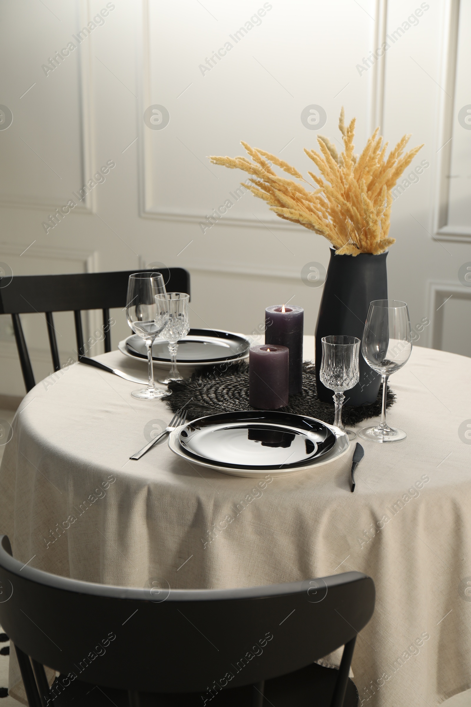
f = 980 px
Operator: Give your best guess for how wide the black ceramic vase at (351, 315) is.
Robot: Looks like 4.5 in.
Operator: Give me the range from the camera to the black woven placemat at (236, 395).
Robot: About 67.5 in.
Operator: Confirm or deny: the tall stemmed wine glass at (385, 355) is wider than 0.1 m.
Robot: no
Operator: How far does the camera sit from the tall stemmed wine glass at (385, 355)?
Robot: About 60.9 in.
